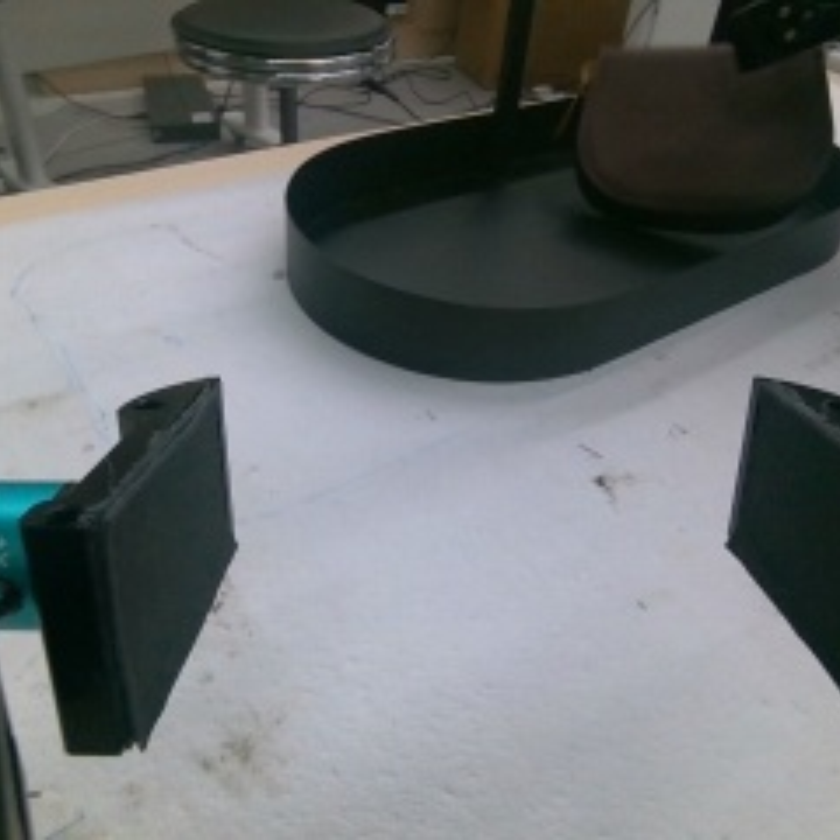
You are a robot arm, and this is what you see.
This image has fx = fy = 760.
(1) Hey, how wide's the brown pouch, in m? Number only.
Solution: 0.074
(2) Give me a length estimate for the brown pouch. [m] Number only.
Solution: 0.104
